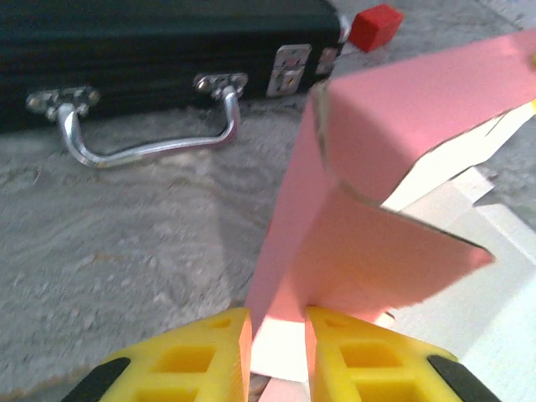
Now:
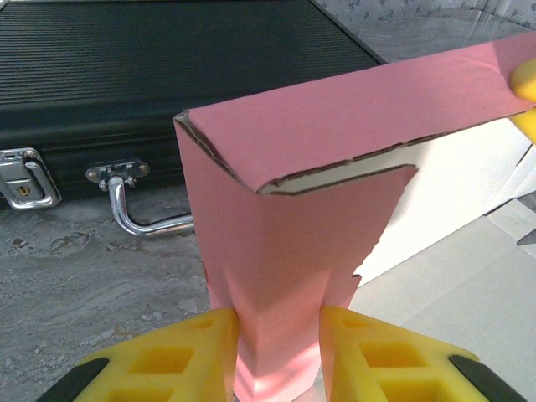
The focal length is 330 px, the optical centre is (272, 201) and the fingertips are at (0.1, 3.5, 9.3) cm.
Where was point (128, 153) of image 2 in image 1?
[78, 79]
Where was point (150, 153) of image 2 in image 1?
[101, 80]
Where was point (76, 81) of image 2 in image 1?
out of view
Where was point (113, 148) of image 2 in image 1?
[58, 73]
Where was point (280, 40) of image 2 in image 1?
out of view
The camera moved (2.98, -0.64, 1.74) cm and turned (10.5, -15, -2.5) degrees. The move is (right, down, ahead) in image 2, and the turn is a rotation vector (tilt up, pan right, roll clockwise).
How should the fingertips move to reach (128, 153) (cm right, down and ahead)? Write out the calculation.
Match in image 1: (78, 79)
Lens distortion: small
Without the rotation = (78, 79) rotated by (-10.5, 15, 2.5) degrees = (190, 148)
Parallax in x = 190 - 128 = 62 px
Pixels from centre = 190 - 272 = -82 px
Depth = (focal length × move right - pixels from centre × move ahead) / parallax = (330 × 2.98 - (-82) × 1.74) / 62 = (983.4 - (-142.68)) / 62 = 1126.08 / 62 = 18.2 cm
Right of the camera = (x - centre x) × depth / focal length = (128 - 272) × 18.2 / 330 = -7.9 cm
Down from the camera = (y - centre y) × depth / focal length = (153 - 201) × 18.2 / 330 = -2.6 cm
From the fingertips = (right, down, depth) - fingertips = (-7.9, -2.6, 18.2) - (0.1, 3.5, 9.3) = (-8.0, -6.1, 8.9) cm
Between the fingers? no
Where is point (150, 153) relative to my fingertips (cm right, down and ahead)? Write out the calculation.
Match in image 1: (101, 80)
Lens distortion: small
Without the rotation = (101, 80) rotated by (-10.5, 15, 2.5) degrees = (208, 148)
Parallax in x = 208 - 150 = 58 px
Pixels from centre = 208 - 272 = -64 px
Depth = (focal length × move right - pixels from centre × move ahead) / parallax = (330 × 2.98 - (-64) × 1.74) / 58 = (983.4 - (-111.36)) / 58 = 1094.76 / 58 = 18.9 cm
Right of the camera = (x - centre x) × depth / focal length = (150 - 272) × 18.9 / 330 = -7.0 cm
Down from the camera = (y - centre y) × depth / focal length = (153 - 201) × 18.9 / 330 = -2.7 cm
From the fingertips = (right, down, depth) - fingertips = (-7.0, -2.7, 18.9) - (0.1, 3.5, 9.3) = (-7.1, -6.2, 9.6) cm
Between the fingers? no
